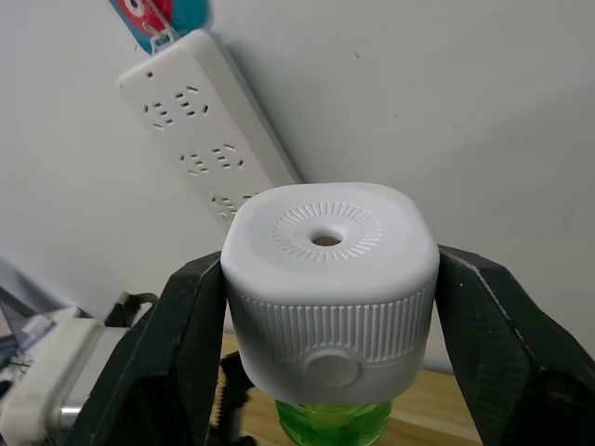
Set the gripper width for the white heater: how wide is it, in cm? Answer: Looks like 4.8 centimetres.
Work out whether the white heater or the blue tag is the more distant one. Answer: My answer is the blue tag.
